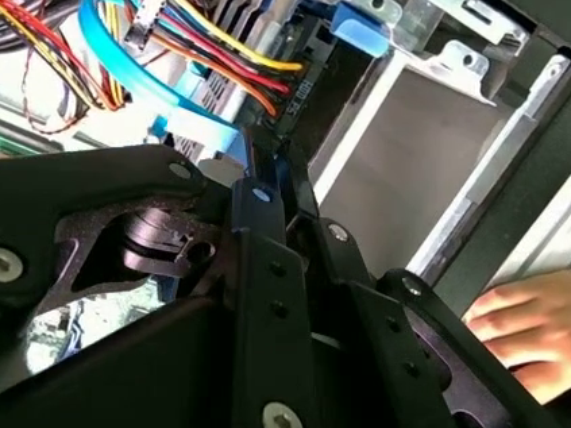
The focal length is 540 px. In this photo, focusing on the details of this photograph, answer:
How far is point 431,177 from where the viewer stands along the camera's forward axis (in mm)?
232

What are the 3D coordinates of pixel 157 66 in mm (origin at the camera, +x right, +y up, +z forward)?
(-71, 81, 287)

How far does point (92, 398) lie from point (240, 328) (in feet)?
0.07

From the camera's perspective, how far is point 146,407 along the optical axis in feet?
0.22

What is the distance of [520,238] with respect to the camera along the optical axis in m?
0.19

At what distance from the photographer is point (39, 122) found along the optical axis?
11.28 inches

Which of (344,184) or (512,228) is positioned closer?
(512,228)

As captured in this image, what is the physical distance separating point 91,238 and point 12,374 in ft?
0.10

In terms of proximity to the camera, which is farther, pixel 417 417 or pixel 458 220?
pixel 458 220

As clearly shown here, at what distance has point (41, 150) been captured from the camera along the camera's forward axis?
11.42 inches

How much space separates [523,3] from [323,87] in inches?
2.31

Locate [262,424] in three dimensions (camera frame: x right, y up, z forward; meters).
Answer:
(-0.003, -0.025, 0.064)

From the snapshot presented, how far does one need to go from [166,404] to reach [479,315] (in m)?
0.41

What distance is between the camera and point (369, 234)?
26.1 centimetres

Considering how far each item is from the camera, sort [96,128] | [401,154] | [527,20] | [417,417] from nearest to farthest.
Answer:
[417,417], [527,20], [401,154], [96,128]

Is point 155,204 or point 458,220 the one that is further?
point 458,220

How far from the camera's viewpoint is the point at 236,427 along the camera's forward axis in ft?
0.20

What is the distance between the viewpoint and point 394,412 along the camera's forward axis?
7.8cm

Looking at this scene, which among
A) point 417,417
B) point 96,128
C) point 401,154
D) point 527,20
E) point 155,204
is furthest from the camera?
point 96,128

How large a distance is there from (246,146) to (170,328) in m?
0.08

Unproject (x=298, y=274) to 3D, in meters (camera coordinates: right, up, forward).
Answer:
(0.002, -0.011, 0.098)

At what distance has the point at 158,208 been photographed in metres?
0.10

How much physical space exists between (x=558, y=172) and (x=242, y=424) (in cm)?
15.3
